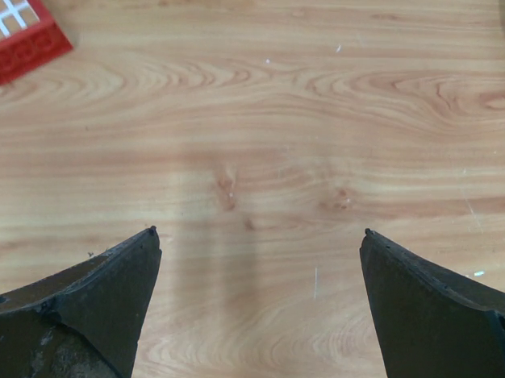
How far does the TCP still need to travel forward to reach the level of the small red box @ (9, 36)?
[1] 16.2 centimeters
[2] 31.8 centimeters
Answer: 1
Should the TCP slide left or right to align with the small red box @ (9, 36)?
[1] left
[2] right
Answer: 1
